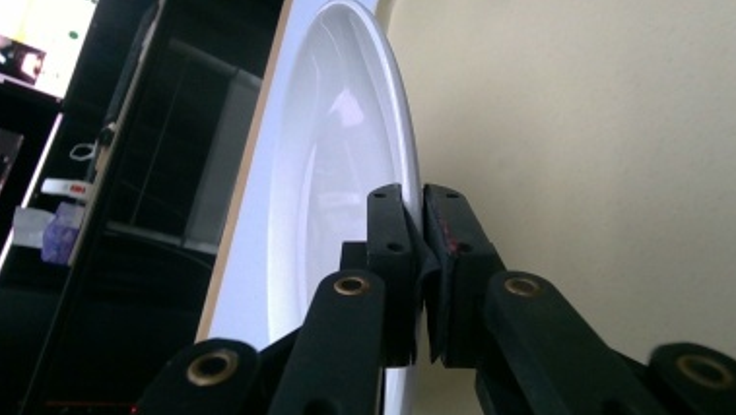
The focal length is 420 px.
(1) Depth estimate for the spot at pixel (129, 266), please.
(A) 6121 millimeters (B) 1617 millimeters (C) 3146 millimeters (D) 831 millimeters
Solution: B
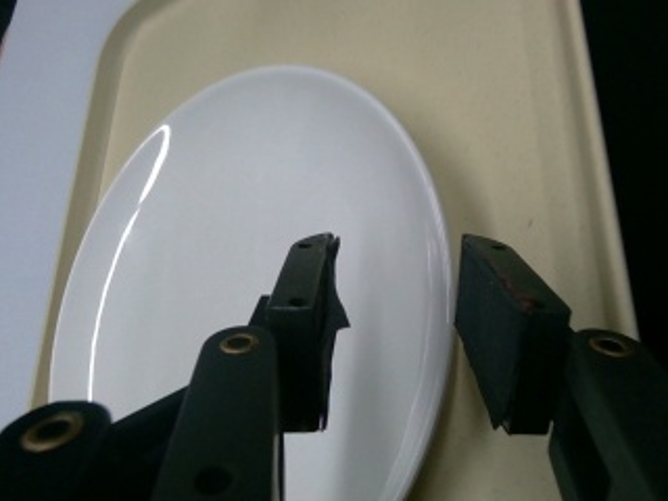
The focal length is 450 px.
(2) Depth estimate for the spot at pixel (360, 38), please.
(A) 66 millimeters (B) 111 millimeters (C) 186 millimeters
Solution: C
